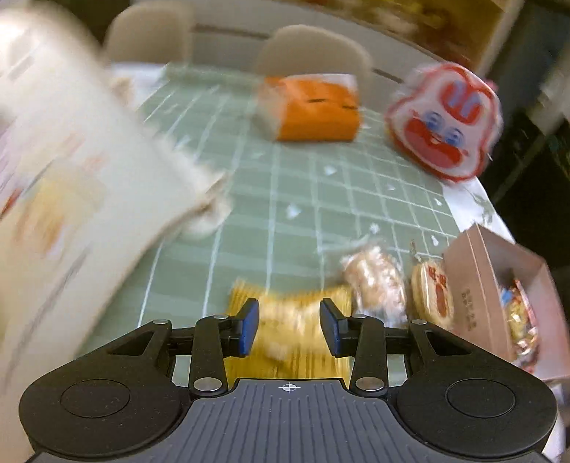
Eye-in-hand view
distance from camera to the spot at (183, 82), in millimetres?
439

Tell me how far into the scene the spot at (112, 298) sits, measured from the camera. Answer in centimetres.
18.9

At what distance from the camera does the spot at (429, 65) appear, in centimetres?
37.6

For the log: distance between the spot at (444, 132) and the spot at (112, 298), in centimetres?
52.5

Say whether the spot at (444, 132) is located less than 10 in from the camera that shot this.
No.

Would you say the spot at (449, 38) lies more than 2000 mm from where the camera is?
No.

